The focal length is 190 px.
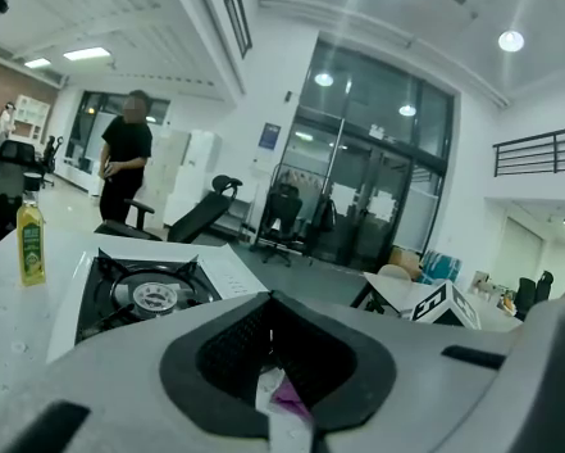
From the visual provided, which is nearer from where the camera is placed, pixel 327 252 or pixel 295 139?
pixel 295 139

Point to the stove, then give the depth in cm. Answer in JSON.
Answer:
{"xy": [150, 291], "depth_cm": 26.7}

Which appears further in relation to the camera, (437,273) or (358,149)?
(358,149)

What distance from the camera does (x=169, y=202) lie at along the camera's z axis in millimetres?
2825

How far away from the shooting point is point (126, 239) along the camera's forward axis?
20.20 inches

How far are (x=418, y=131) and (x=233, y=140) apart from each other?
3.826 m

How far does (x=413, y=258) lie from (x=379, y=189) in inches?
57.22

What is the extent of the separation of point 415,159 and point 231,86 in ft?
12.458

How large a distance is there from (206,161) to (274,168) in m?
1.156

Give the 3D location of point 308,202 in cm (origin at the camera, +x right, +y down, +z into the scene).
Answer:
(47.0, -43.7, 350.3)

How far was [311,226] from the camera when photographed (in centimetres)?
355.1

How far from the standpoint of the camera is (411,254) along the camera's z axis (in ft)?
11.123

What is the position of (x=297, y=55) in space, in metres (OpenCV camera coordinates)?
(0.363, -3.230, 2.873)

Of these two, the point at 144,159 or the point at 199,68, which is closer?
the point at 144,159

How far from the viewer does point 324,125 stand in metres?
3.313

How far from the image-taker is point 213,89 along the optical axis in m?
2.874

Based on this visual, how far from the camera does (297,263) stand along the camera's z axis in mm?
3224

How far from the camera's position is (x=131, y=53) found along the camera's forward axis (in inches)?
73.70
